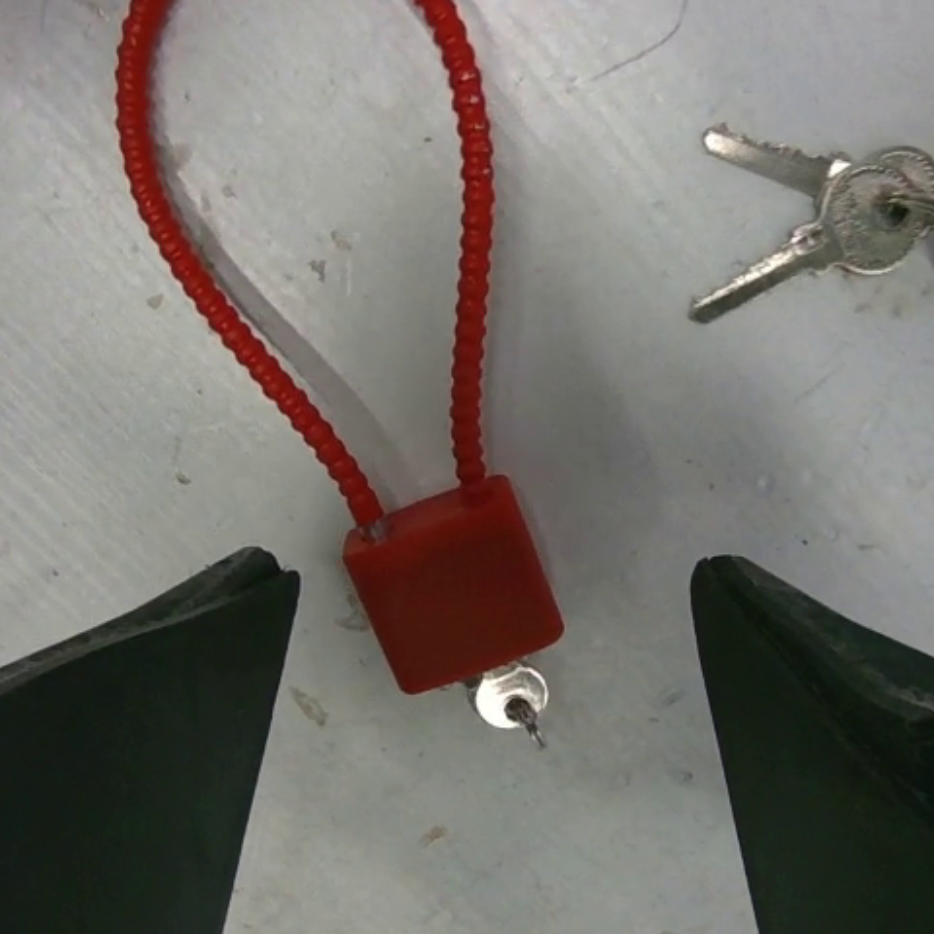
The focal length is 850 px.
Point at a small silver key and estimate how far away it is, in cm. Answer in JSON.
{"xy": [514, 697], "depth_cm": 18.0}
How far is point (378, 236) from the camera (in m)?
0.153
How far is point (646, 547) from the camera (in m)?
0.171
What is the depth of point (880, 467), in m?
0.165
